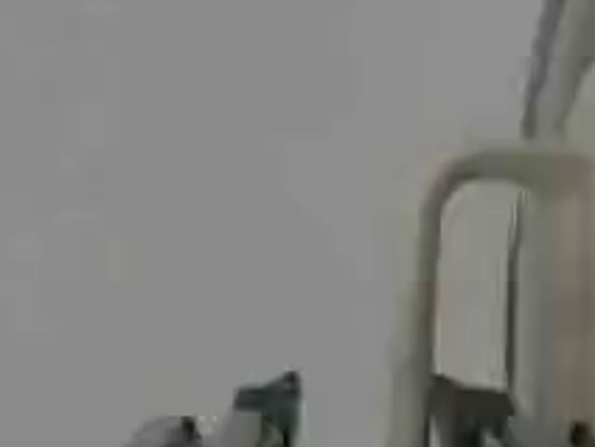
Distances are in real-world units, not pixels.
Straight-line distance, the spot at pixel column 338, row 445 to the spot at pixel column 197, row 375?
3.2 in
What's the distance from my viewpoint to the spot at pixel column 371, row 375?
19.1 in
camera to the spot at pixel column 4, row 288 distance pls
18.7 in
